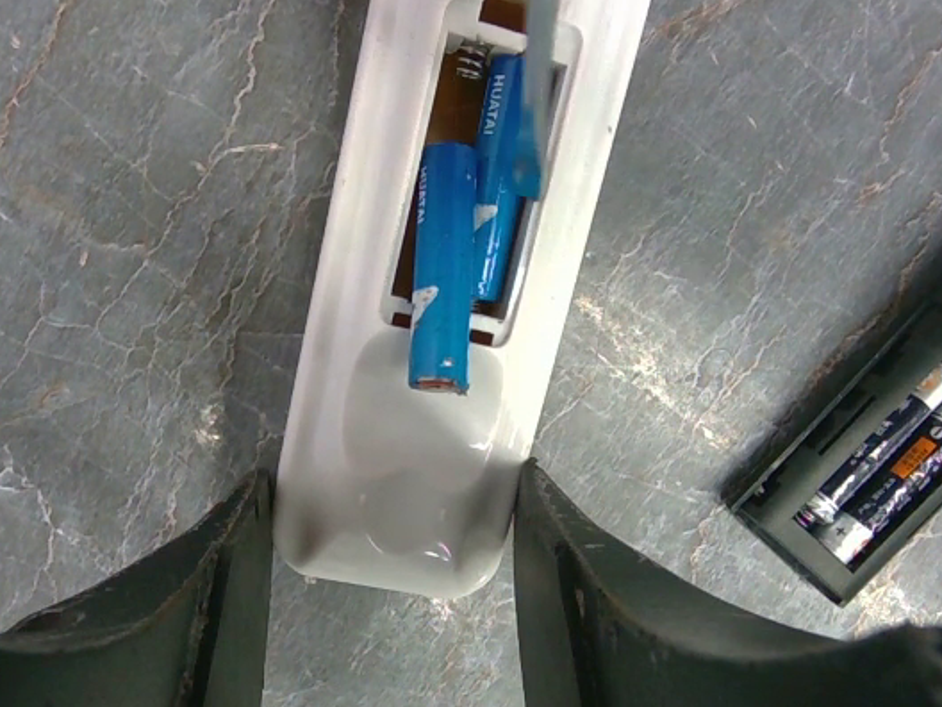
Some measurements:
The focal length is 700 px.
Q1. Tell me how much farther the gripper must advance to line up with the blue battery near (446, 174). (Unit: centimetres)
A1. Approximately 2.6 centimetres

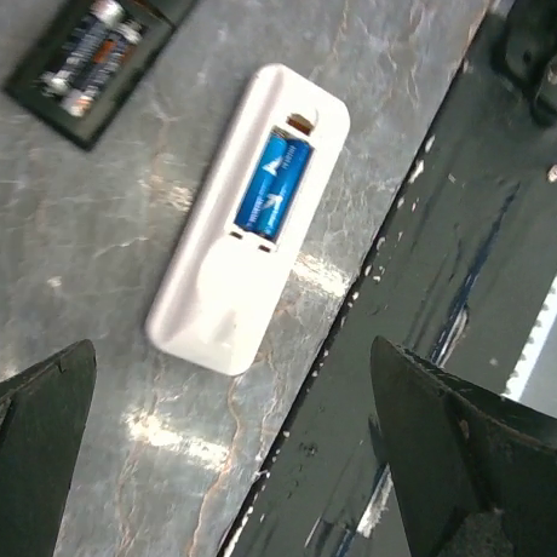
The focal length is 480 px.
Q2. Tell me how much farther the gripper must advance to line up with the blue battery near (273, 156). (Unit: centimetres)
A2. Approximately 9.1 centimetres

